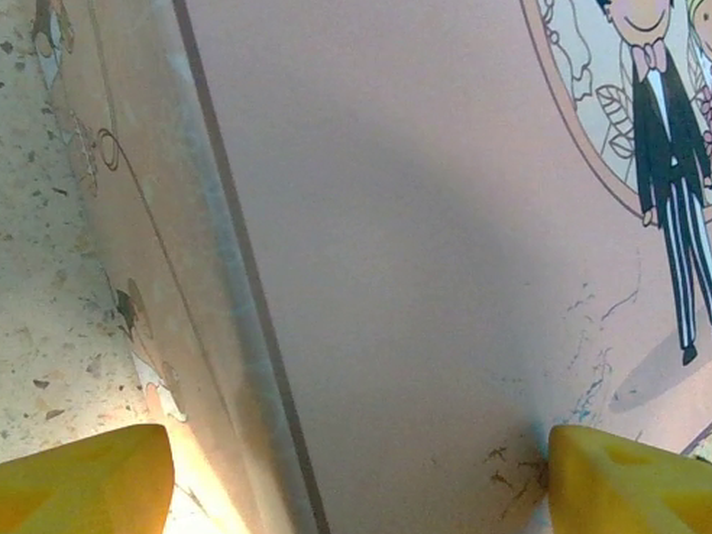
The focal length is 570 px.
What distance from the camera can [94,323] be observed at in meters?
0.133

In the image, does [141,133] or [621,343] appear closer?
[141,133]

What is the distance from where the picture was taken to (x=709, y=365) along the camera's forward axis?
0.130 metres

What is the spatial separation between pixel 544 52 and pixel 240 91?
0.191ft

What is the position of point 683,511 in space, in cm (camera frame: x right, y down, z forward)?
(4.0, 3.0, 7.0)

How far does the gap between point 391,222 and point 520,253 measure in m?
0.028

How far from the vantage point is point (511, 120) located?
9.3cm

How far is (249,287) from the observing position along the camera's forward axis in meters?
0.068

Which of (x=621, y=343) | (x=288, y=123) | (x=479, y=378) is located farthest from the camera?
(x=621, y=343)

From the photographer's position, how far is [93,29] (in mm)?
84

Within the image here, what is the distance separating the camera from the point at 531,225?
9.6 centimetres

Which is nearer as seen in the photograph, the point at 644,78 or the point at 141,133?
the point at 141,133

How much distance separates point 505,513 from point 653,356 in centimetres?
4.8

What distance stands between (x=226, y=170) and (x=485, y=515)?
6.9 centimetres

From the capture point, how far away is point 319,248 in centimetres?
7.3

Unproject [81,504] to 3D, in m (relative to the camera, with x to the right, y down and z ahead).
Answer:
(-0.032, 0.028, 0.066)

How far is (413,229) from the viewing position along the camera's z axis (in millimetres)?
82

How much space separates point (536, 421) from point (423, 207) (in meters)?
0.044

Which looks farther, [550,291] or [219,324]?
[550,291]

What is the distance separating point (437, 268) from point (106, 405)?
0.305ft

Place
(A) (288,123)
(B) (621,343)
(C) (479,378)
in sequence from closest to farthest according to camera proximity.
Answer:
(A) (288,123)
(C) (479,378)
(B) (621,343)

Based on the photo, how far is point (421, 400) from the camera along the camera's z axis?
0.084 m

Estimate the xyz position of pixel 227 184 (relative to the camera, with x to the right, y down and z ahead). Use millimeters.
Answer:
(-15, -10, 66)
